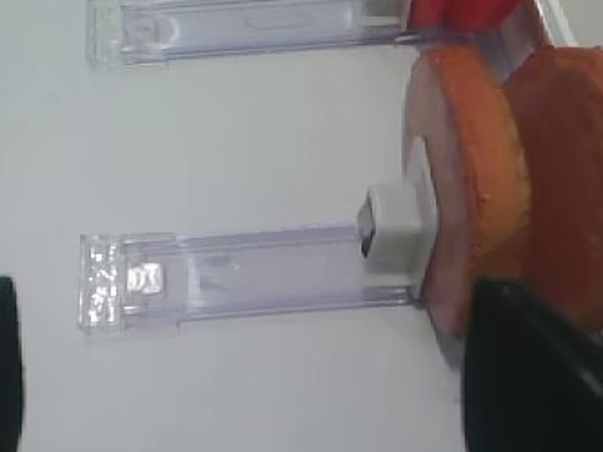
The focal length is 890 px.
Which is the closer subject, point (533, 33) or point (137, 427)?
point (137, 427)

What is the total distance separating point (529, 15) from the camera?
399mm

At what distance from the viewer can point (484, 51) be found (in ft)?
1.311

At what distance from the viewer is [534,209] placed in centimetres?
31.0

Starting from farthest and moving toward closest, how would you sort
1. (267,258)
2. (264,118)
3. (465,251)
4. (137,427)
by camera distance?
(264,118)
(267,258)
(137,427)
(465,251)

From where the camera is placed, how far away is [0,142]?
1.222 feet

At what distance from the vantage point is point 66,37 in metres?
0.401

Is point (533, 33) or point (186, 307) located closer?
point (186, 307)

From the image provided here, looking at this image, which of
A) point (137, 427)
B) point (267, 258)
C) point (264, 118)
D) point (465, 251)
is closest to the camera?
point (465, 251)

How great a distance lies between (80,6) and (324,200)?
15.5cm

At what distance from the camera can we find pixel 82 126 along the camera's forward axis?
37.8cm

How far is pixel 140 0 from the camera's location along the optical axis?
0.414 metres

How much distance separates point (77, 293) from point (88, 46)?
12.3 centimetres

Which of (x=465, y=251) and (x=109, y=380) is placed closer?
(x=465, y=251)

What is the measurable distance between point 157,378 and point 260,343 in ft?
0.129

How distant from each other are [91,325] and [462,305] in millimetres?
138

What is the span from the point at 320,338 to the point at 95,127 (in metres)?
0.133

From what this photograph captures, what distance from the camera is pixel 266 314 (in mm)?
340

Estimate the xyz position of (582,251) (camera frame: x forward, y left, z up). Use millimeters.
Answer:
(284, -85, -7)

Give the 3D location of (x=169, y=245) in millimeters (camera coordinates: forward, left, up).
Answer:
(352, 52, -8)

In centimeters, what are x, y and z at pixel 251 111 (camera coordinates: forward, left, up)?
(38.5, 2.2, 5.0)

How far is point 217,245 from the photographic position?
1.159ft
